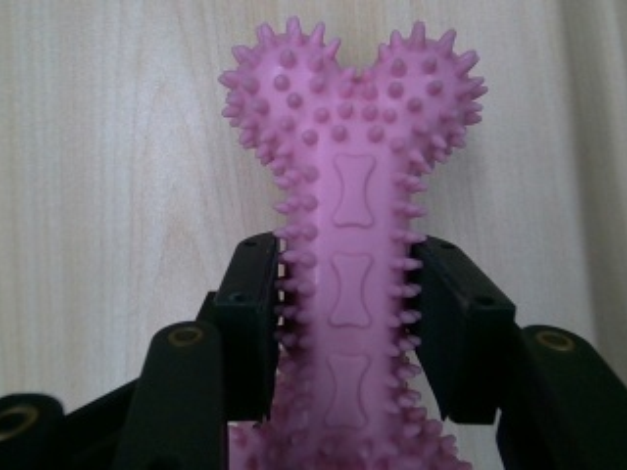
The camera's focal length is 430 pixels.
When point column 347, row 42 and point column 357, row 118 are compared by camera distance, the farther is point column 347, row 42.
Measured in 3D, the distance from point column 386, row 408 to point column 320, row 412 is 1.1 centimeters.
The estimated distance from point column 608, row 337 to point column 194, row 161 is 13.4 centimeters.
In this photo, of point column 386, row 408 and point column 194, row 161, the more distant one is point column 194, row 161.
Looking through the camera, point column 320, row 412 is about 7.3 centimeters away.
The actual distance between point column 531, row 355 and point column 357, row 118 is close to 4.8 centimeters.
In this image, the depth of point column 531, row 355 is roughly 6.2 centimeters.
